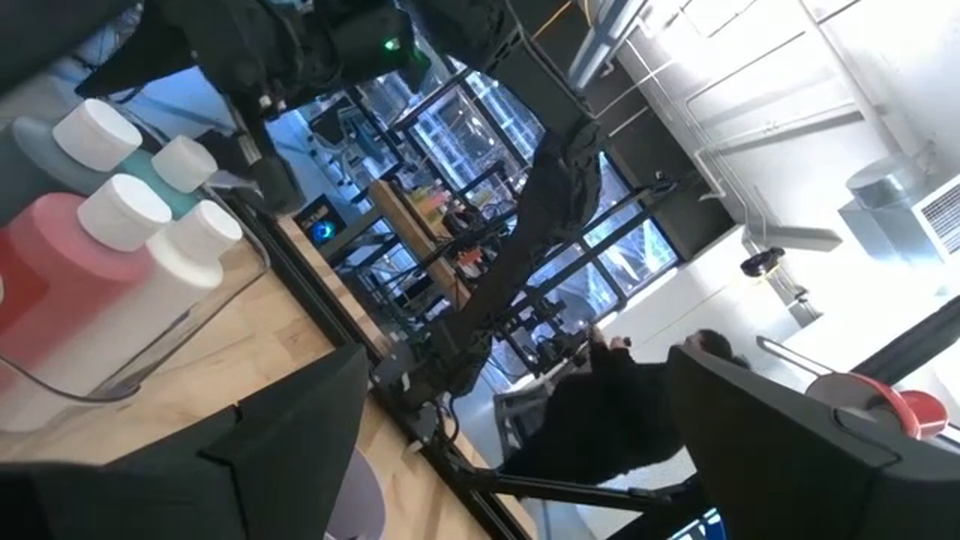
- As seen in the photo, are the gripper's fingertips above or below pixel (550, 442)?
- above
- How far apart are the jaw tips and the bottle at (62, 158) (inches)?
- 9.6 inches
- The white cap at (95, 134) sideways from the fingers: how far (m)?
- left: 0.191 meters
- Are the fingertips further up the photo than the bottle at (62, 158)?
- no
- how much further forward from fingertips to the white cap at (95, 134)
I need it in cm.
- 13.5 centimeters
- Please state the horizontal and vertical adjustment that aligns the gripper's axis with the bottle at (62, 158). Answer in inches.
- left: 8.1 inches and up: 1.2 inches
